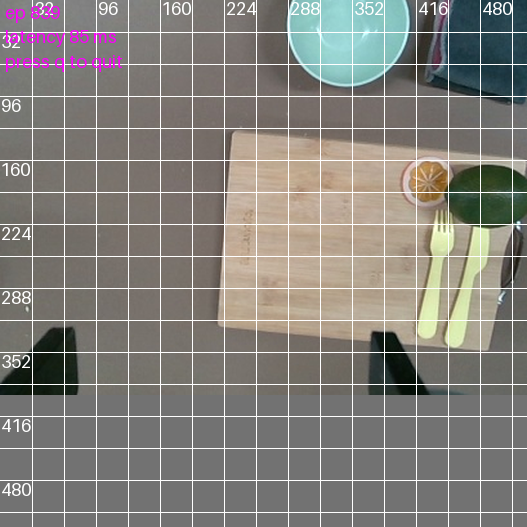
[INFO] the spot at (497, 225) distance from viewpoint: 51.3 cm.
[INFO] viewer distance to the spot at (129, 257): 60.5 cm.
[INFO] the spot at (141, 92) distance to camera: 55.2 cm.
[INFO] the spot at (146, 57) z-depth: 54.1 cm.
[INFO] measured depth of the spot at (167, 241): 59.8 cm.
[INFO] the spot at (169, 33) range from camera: 53.4 cm.
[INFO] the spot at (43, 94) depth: 55.6 cm.
